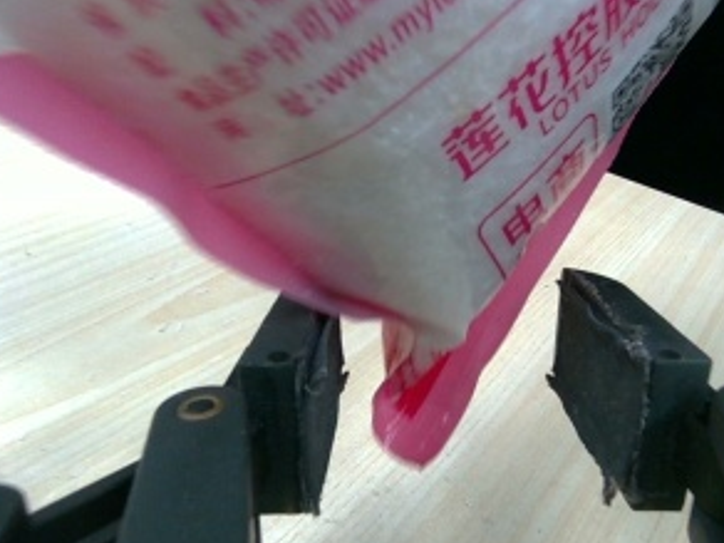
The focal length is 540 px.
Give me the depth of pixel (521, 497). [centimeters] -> It's 14.9 cm away.
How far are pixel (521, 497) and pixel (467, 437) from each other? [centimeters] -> I get 2.4 cm.
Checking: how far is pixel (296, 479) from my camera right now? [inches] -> It's roughly 3.0 in from the lens.
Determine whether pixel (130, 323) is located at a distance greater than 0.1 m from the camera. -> yes
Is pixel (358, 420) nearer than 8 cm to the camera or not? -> no
